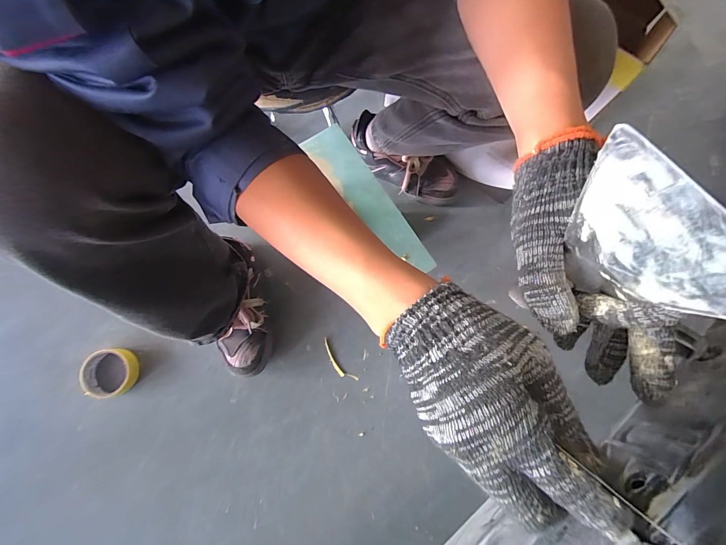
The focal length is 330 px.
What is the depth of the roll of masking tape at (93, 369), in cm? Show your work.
Edges: (78, 373), (140, 373)
Physical size ~ 11.8 cm
Size in pixels = 140 - 78 = 62 px
Depth = focal length * physical size / size in pixels = 330 * 11.8 / 62 = 62.8 cm
